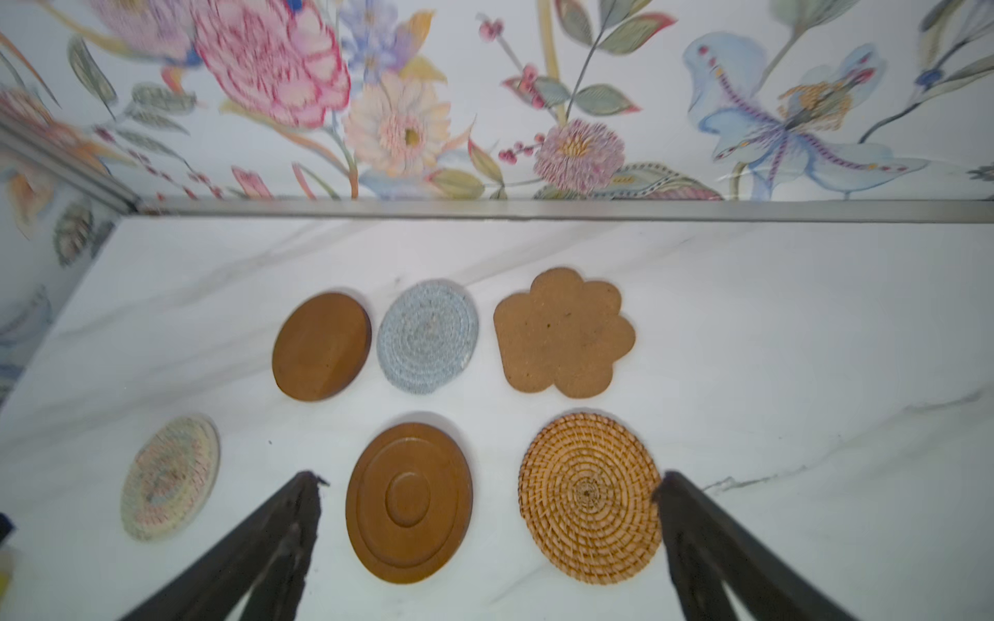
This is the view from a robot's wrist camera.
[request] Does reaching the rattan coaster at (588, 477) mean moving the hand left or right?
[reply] The rattan coaster at (588, 477)? right.
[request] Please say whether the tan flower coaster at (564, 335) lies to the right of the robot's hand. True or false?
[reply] true
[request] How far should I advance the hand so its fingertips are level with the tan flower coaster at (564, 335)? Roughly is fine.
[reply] 8 in forward.
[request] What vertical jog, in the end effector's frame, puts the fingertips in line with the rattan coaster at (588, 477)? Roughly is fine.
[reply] You'd move 6 in down.
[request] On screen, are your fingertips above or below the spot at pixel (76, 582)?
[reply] In the photo, the fingertips are above the spot at pixel (76, 582).
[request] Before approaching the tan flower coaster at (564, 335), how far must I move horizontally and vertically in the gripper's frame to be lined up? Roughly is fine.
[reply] Go 3 in right and 3 in down.
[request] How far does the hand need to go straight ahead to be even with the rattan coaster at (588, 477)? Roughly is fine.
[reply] The rattan coaster at (588, 477) is 5 in ahead.
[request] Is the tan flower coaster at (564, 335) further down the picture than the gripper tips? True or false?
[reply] False.
